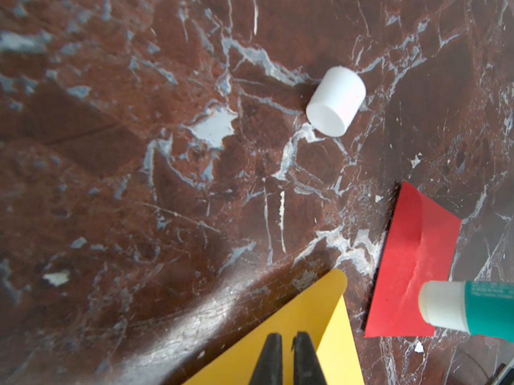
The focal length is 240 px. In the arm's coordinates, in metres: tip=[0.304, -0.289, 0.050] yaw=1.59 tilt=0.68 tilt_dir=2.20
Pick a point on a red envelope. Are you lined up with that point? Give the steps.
Red envelope: at (412, 254)
Where the gripper would land if lowered straight down: (248, 305)
Error right in the image ≈ 0.135 m
Error up in the image ≈ 0.005 m
Image right, in the arm's axes = (cos(yaw), sin(yaw)) = (cos(1.59), sin(1.59)) = (-0.019, 1.000)
Image up, in the arm's axes = (-sin(yaw), cos(yaw)) = (-1.000, -0.019)
Move = error right × image right + error up × image up = 0.135 × (-0.019, 1.000) + 0.005 × (-1.000, -0.019) = (-0.008, 0.135) m
Target = tip + move = (0.304, -0.289) + (-0.008, 0.135) = (0.296, -0.154) m
Distance to move = √((-0.008)² + 0.135²) = 0.135 m
Lined up (within 0.02 m)? 0.135 ≥ 0.02, so no
